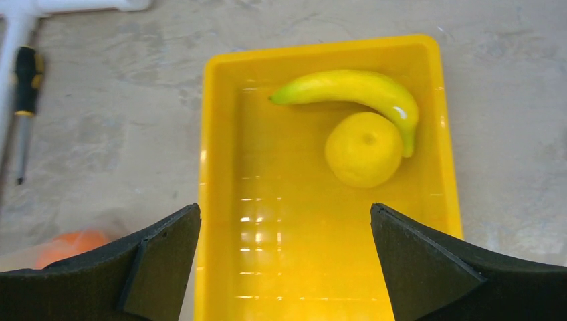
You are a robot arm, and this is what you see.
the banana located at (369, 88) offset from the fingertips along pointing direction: 16 cm
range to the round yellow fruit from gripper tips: 15 cm
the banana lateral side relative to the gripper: right
